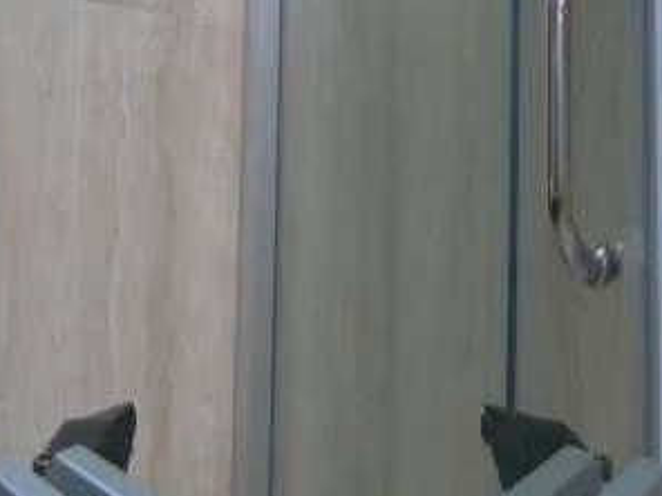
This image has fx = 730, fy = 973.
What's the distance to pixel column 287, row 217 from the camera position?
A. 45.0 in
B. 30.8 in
B.
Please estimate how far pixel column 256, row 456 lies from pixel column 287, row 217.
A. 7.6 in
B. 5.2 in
A.
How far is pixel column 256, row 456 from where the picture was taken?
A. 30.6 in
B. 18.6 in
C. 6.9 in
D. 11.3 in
A.
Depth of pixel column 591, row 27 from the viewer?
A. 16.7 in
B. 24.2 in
A.
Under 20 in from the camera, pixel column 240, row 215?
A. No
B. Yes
A.
